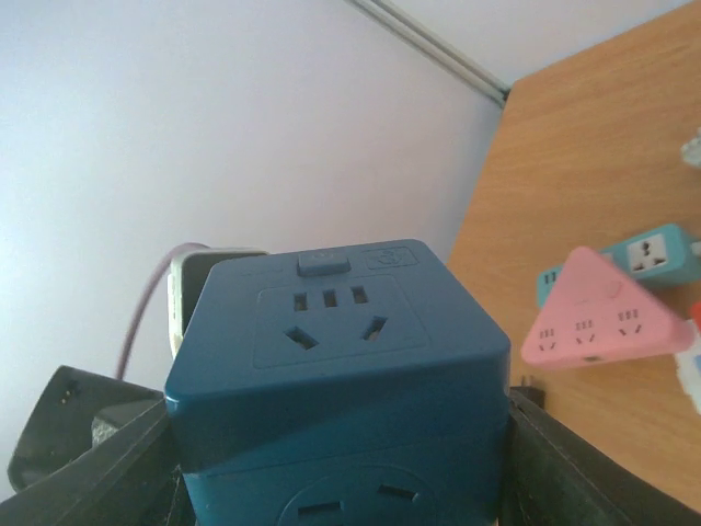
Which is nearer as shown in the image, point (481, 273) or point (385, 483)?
point (385, 483)

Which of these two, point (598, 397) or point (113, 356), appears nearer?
point (598, 397)

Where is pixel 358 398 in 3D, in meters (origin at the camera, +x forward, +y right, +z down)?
(0.066, 0.002, 0.021)

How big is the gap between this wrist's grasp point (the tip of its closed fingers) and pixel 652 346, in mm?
359

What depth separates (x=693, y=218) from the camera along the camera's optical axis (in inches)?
16.30

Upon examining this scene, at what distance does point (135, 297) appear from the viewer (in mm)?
633

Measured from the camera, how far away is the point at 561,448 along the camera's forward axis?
0.065 meters

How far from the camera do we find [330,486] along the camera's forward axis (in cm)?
7.1

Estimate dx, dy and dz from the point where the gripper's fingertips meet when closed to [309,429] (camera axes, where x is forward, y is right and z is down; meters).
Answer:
(-0.029, -0.007, -0.008)

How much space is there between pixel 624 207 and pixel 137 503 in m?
0.554

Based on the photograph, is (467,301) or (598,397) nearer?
(467,301)

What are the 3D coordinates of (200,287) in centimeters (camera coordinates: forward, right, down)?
(19.3, -6.5, 1.2)

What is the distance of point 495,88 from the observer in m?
0.819

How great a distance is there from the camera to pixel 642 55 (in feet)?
1.797

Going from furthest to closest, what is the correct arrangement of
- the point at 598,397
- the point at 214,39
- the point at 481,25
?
the point at 481,25 → the point at 214,39 → the point at 598,397

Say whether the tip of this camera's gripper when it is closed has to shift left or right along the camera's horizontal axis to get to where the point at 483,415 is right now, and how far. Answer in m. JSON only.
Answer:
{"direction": "right", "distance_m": 0.022}

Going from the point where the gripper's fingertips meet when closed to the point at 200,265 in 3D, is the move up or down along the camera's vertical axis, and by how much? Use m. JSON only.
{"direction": "up", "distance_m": 0.031}

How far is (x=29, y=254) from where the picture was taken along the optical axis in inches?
22.97

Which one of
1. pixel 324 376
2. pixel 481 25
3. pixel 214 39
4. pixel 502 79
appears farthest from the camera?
pixel 502 79

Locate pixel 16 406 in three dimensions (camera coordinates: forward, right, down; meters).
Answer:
(0.598, -0.463, 0.205)

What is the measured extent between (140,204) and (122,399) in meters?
0.460

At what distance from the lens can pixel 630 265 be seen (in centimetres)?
41.9

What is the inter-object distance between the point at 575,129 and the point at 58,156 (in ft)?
2.355

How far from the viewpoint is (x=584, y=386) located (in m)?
0.446

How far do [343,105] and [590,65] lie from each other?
1.241 feet

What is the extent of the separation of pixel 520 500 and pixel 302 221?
25.67 inches

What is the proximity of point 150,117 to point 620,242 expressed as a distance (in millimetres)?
624
